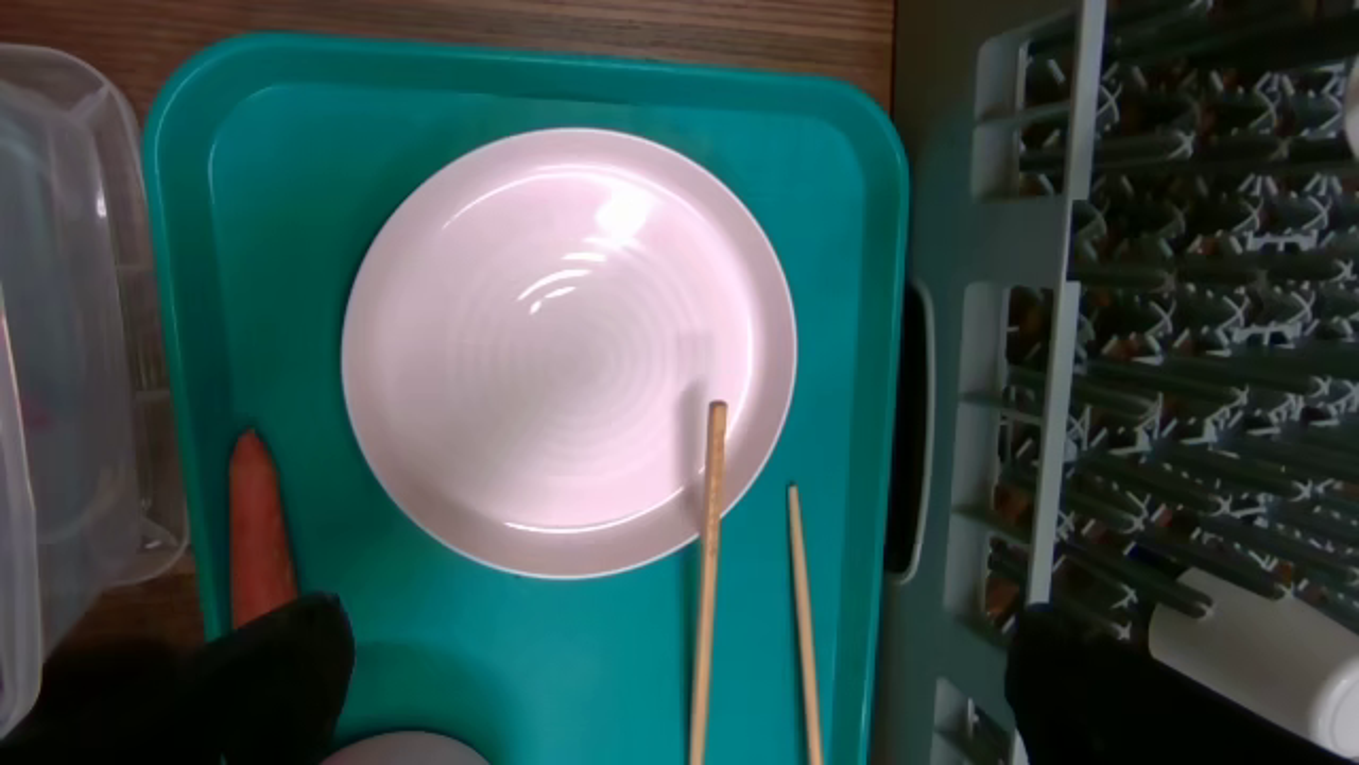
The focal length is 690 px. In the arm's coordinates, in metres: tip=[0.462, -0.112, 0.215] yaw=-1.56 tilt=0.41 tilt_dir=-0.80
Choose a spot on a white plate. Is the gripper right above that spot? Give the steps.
White plate: pixel (574, 307)
Going straight down, the gripper lands at: (526, 378)
Error right in the image: about 0.021 m
Error up in the image: about 0.031 m
Image right, in the arm's axes = (cos(yaw), sin(yaw)) = (cos(-1.56), sin(-1.56)) = (0.011, -1.000)
Image up, in the arm's axes = (-sin(yaw), cos(yaw)) = (1.000, 0.011)
Move = error right * image right + error up * image up = 0.021 * (0.011, -1.000) + 0.031 * (1.000, 0.011) = (0.031, -0.021) m
Goal = tip + move = (0.462, -0.112) + (0.031, -0.021) = (0.493, -0.133) m
Distance to move = sqrt(0.031^2 + (-0.021)^2) = 0.037 m
Lined up (within 0.02 m)? 0.037 >= 0.02, so no
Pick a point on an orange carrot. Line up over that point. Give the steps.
Orange carrot: pixel (262, 562)
Going straight down, the gripper lands at: (526, 378)
Error right in the image: about -0.103 m
Error up in the image: about -0.066 m
Image right, in the arm's axes = (cos(yaw), sin(yaw)) = (cos(-1.56), sin(-1.56)) = (0.011, -1.000)
Image up, in the arm's axes = (-sin(yaw), cos(yaw)) = (1.000, 0.011)
Move = error right * image right + error up * image up = -0.103 * (0.011, -1.000) + (-0.066) * (1.000, 0.011) = (-0.067, 0.102) m
Goal = tip + move = (0.462, -0.112) + (-0.067, 0.102) = (0.395, -0.010) m
Distance to move = sqrt((-0.067)^2 + 0.102^2) = 0.122 m
Lined up to begin with (within 0.02 m)? 0.122 >= 0.02, so no
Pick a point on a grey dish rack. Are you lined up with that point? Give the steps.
Grey dish rack: pixel (1134, 168)
Going straight down, the gripper lands at: (526, 378)
Error right in the image: about 0.314 m
Error up in the image: about 0.103 m
Image right, in the arm's axes = (cos(yaw), sin(yaw)) = (cos(-1.56), sin(-1.56)) = (0.011, -1.000)
Image up, in the arm's axes = (-sin(yaw), cos(yaw)) = (1.000, 0.011)
Move = error right * image right + error up * image up = 0.314 * (0.011, -1.000) + 0.103 * (1.000, 0.011) = (0.106, -0.313) m
Goal = tip + move = (0.462, -0.112) + (0.106, -0.313) = (0.568, -0.425) m
Distance to move = sqrt(0.106^2 + (-0.313)^2) = 0.330 m
Lined up (within 0.02 m)? 0.330 >= 0.02, so no
